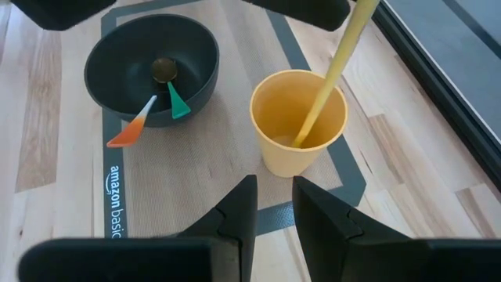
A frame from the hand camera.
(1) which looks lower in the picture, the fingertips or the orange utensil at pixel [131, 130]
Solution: The fingertips.
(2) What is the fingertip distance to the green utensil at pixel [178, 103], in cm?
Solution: Roughly 16.7 cm.
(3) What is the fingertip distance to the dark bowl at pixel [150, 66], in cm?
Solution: Roughly 29.4 cm.
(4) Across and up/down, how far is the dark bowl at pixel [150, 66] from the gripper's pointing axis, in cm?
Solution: Left 14.5 cm; up 3.3 cm.
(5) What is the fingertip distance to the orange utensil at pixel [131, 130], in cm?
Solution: Roughly 15.8 cm.
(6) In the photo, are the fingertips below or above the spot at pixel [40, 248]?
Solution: Above.
